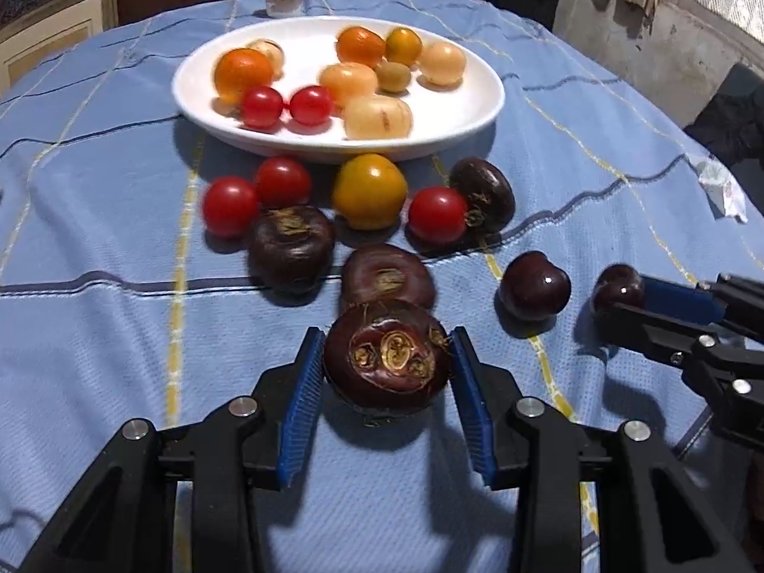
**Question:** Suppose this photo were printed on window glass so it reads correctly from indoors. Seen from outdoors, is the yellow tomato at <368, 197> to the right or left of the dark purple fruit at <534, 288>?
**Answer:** right

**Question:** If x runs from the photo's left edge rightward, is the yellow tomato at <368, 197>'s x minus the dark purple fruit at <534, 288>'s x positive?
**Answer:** no

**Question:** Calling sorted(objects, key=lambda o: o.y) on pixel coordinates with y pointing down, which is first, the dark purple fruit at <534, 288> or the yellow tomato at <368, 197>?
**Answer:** the yellow tomato

